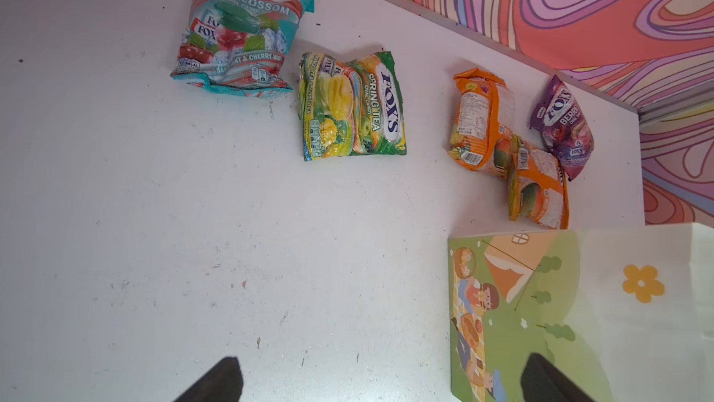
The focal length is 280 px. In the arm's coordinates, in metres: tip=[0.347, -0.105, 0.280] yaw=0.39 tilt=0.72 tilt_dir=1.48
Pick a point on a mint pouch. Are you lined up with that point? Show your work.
Mint pouch: at (239, 30)
Going straight down, the gripper lands at: (288, 294)
Gap right in the image ≈ -0.070 m
Gap up in the image ≈ 0.268 m
Image right, in the arm's axes = (cos(yaw), sin(yaw)) = (cos(0.39), sin(0.39)) = (0.925, 0.380)
Image up, in the arm's axes = (-sin(yaw), cos(yaw)) = (-0.380, 0.925)
Move = gap right · image right + gap up · image up = -0.070 · (0.925, 0.380) + 0.268 · (-0.380, 0.925) = (-0.167, 0.221) m
Target = tip + move = (0.347, -0.105) + (-0.167, 0.221) = (0.180, 0.116) m
Distance to move = √((-0.167)² + 0.221²) = 0.277 m
Lined up (within 0.02 m)? 0.277 ≥ 0.02, so no
